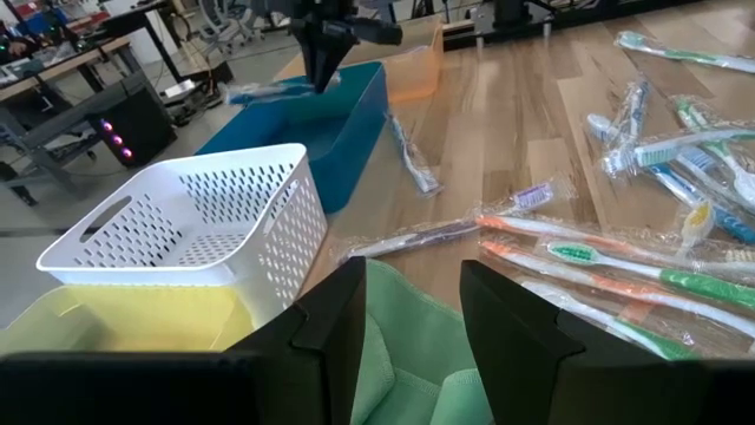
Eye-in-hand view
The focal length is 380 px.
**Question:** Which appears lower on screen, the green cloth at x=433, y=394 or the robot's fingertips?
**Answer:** The green cloth at x=433, y=394

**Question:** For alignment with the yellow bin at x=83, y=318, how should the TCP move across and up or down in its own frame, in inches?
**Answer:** 9.6 in left, 4.8 in down

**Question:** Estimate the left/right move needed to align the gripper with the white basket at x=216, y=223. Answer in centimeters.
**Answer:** 19.0 cm left

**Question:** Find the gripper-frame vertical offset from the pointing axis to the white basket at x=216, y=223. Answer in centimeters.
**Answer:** 9.5 cm down

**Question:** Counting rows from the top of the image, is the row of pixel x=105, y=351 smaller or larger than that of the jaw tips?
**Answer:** Larger

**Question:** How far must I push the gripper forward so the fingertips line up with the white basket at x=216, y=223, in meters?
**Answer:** About 0.291 m

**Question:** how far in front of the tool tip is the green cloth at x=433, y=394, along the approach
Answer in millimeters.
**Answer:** About 73 mm

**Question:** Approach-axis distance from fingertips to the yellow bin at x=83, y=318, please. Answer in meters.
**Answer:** About 0.153 m

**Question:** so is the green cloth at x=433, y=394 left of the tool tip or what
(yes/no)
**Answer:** No

